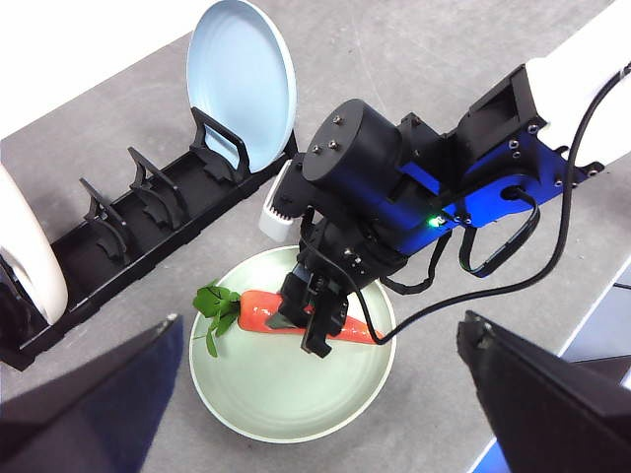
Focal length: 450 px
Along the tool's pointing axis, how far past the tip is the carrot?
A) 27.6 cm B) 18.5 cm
A) 27.6 cm
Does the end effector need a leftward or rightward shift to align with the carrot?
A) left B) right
A) left
